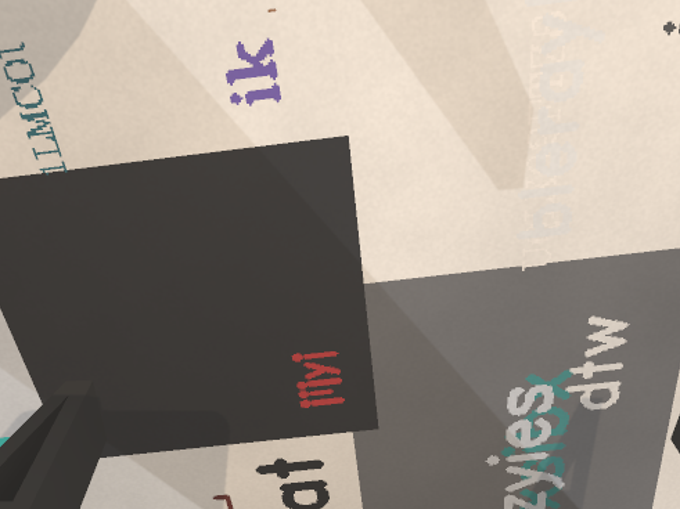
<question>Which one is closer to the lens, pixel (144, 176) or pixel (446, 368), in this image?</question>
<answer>Pixel (144, 176).</answer>
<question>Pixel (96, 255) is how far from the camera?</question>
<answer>Approx. 104 mm.</answer>
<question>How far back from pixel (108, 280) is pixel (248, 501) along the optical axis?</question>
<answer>Approx. 29 mm.</answer>
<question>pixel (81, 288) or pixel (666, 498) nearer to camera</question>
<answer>Pixel (81, 288).</answer>
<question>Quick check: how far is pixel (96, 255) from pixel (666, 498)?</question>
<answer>Approx. 131 mm.</answer>
